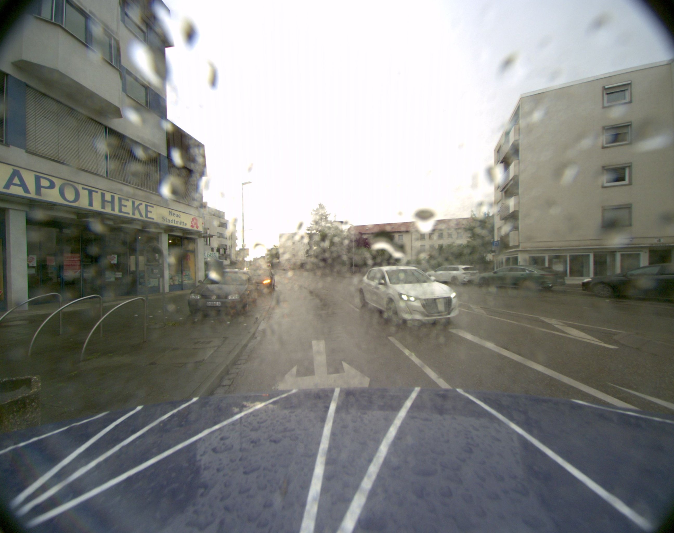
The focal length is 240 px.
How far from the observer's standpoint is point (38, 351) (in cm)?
435

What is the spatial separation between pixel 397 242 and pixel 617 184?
1581 inches

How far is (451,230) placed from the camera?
2043 inches

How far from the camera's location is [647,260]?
15.7 m

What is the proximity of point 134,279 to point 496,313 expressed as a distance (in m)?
14.7

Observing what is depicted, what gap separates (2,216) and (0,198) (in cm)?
60

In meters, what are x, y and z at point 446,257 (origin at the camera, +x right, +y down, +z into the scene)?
(15.97, -1.66, 35.01)

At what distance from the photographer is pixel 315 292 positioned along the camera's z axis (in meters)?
14.5

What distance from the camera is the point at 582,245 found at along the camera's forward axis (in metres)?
16.9

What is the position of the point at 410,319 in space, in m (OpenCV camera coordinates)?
(1.81, 1.26, 5.89)

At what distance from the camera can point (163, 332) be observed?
19.1ft

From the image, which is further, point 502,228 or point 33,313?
point 502,228

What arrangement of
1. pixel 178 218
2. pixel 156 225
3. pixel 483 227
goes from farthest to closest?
1. pixel 483 227
2. pixel 178 218
3. pixel 156 225

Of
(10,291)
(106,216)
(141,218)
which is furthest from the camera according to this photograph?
(141,218)

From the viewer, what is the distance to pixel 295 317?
26.2 ft

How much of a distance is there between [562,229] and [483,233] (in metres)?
15.6

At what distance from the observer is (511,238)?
64.3ft

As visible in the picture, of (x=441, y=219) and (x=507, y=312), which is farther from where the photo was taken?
(x=441, y=219)

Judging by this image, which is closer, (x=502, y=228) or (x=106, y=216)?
(x=106, y=216)

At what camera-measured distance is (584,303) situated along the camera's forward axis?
944 centimetres

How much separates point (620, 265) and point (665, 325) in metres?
17.6

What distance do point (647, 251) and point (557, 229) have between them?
4.99 m

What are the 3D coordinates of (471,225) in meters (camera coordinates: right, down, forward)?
(19.95, -6.51, 35.52)
